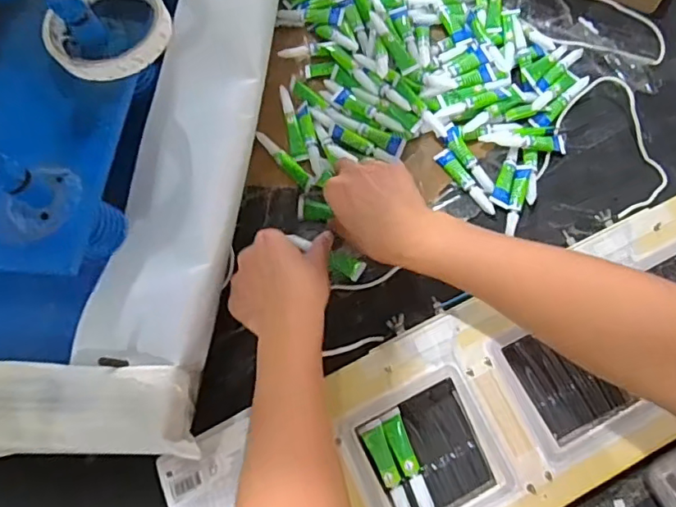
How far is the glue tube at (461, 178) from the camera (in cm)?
52.8
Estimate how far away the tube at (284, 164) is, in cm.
53.1
